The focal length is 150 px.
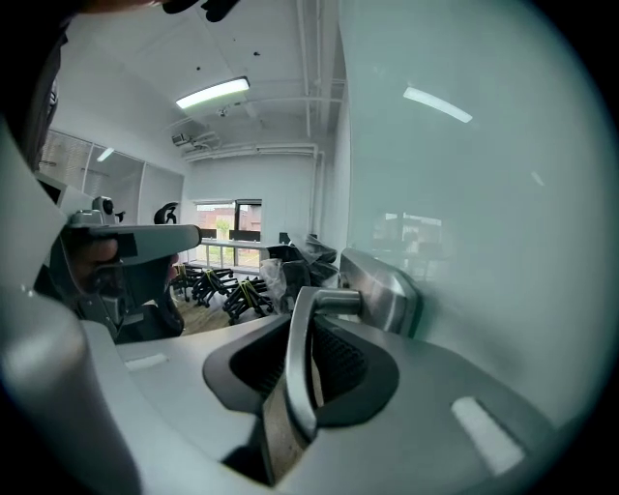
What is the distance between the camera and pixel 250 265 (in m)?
3.636

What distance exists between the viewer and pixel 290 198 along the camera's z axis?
3221 mm

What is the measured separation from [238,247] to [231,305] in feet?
5.548

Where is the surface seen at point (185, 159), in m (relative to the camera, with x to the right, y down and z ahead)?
(-3.258, -2.310, 2.875)

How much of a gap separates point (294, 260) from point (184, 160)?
166.90 inches

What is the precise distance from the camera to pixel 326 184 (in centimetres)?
310.7

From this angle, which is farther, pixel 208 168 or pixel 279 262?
pixel 208 168

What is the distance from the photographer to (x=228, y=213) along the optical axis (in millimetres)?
3532

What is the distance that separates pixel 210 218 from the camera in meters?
3.579

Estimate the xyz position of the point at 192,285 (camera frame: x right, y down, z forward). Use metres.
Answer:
(-1.837, 0.642, 1.955)

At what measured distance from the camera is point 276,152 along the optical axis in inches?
120.20

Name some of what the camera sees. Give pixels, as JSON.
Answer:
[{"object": "plate", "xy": [382, 286]}, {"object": "lever handle", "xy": [298, 358]}]

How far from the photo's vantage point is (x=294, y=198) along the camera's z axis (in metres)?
3.213

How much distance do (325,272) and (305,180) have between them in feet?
8.216

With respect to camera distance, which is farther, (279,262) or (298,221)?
(298,221)

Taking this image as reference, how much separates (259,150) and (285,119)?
983mm

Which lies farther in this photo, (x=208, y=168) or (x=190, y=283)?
(x=208, y=168)

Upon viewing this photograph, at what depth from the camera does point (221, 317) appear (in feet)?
5.435
